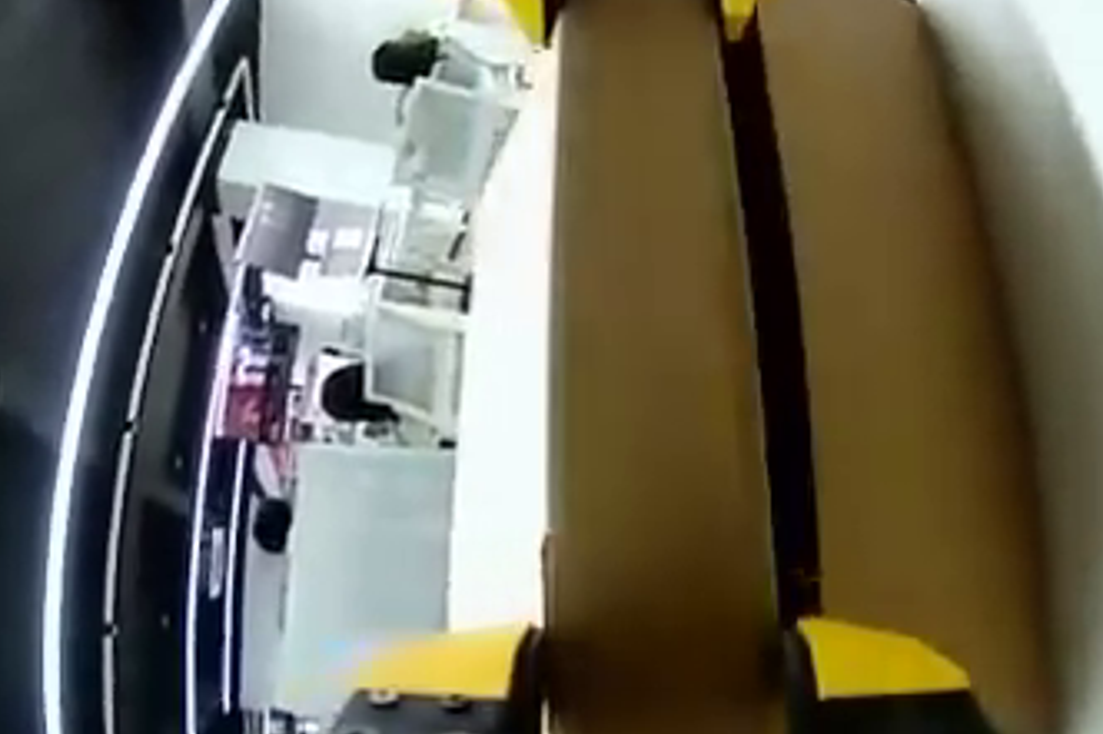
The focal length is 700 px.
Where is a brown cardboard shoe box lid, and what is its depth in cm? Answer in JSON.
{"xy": [649, 347], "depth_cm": 13.5}
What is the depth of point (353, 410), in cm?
245.8
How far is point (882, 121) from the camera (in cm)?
21.8
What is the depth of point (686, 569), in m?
0.12
